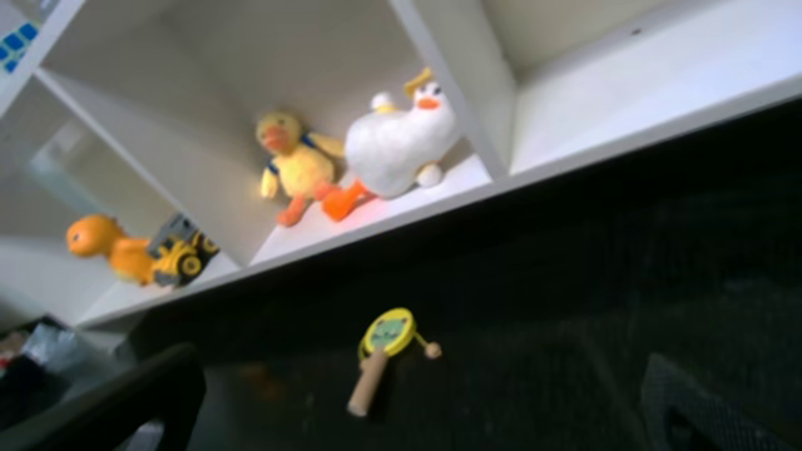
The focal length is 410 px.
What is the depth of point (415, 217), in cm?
34.7
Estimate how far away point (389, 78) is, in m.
0.429
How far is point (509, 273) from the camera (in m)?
0.357
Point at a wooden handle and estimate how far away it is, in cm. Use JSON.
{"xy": [360, 401], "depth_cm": 31.7}
